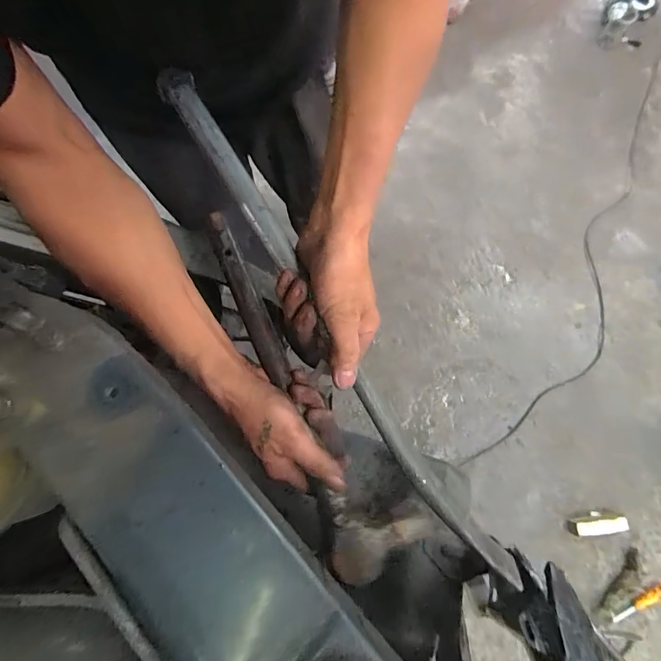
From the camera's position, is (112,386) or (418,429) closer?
(112,386)

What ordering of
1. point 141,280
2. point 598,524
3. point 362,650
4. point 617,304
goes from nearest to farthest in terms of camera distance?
point 362,650 < point 141,280 < point 598,524 < point 617,304

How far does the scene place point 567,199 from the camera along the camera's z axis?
4.437 ft

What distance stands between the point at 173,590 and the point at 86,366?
4.66 inches

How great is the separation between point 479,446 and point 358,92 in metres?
1.10

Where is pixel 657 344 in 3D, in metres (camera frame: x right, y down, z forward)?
(1.048, 0.044, 1.239)

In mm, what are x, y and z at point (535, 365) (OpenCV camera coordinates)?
(657, 112, 1240)

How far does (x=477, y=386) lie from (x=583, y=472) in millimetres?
394

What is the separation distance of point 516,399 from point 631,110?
3.902 ft

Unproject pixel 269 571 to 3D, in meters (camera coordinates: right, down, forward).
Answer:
(-0.028, 0.109, 0.176)

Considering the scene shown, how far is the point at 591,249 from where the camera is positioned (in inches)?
52.27

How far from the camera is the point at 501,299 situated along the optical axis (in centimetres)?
128.1

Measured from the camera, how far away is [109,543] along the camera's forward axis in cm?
17.6

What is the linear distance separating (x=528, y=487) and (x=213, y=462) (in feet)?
3.98

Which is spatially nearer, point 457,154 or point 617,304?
point 617,304

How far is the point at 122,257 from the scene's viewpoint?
0.32 meters

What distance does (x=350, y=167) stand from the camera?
0.31 metres

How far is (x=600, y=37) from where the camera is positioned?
1.49 m

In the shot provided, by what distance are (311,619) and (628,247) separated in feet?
5.23

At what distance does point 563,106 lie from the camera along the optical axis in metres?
1.44

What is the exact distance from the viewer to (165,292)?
1.082 ft

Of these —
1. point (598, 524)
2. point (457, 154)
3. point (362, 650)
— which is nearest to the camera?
point (362, 650)
